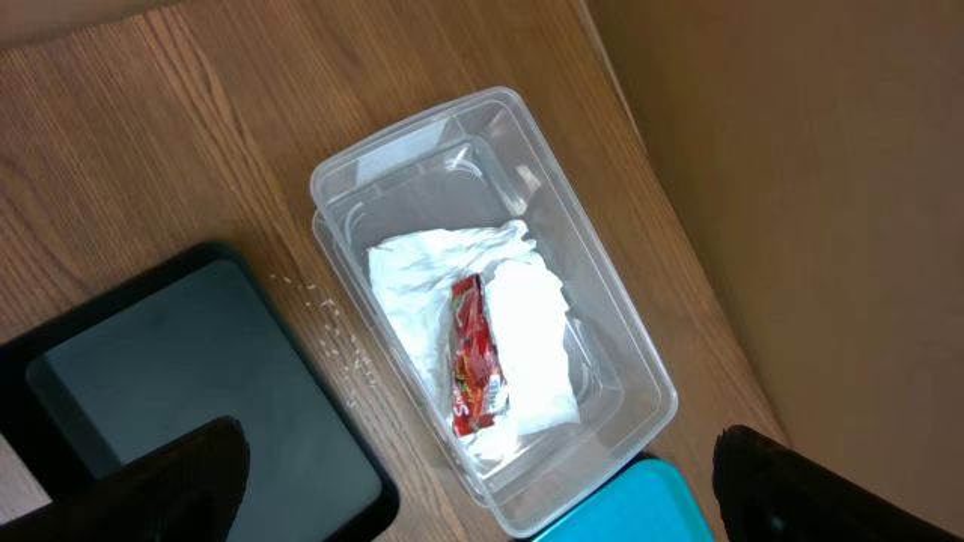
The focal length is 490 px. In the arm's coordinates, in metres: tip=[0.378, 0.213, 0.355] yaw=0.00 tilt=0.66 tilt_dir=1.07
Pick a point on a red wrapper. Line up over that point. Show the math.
Red wrapper: at (479, 401)
Spot straight below the gripper: (339, 354)
Error right in the picture ≈ 0.110 m
Error up in the picture ≈ -0.038 m
Picture right, in the arm's axes = (cos(yaw), sin(yaw)) = (cos(0.00), sin(0.00)) = (1.000, 0.000)
Picture up, in the arm's axes = (-sin(yaw), cos(yaw)) = (0.000, 1.000)
Move = error right × picture right + error up × picture up = 0.110 × (1.000, 0.000) + (-0.038) × (0.000, 1.000) = (0.110, -0.038) m
Goal = tip + move = (0.378, 0.213) + (0.110, -0.038) = (0.488, 0.175) m
Distance to move = √(0.110² + (-0.038)²) = 0.116 m
Already lined up (within 0.02 m)? 0.116 ≥ 0.02, so no
